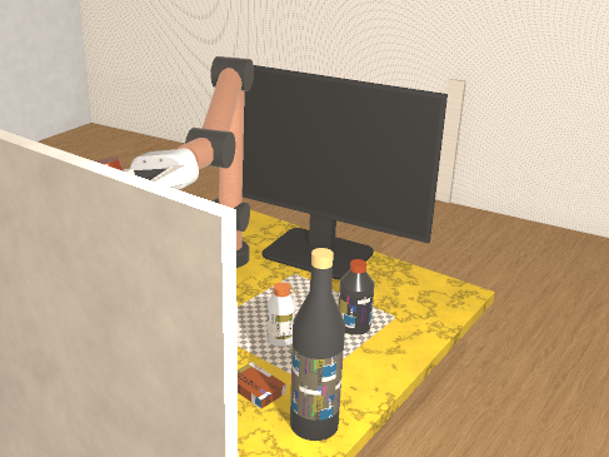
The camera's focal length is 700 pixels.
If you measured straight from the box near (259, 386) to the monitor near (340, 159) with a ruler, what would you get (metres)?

0.55

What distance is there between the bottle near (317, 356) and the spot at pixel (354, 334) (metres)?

0.33

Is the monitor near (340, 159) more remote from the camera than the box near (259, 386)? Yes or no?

Yes.

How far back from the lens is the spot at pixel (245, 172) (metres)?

1.62

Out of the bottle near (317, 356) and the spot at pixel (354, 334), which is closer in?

bottle near (317, 356)

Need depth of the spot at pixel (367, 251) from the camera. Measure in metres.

1.61

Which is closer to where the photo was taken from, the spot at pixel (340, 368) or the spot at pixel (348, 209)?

spot at pixel (340, 368)

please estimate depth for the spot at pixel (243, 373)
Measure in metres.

1.18

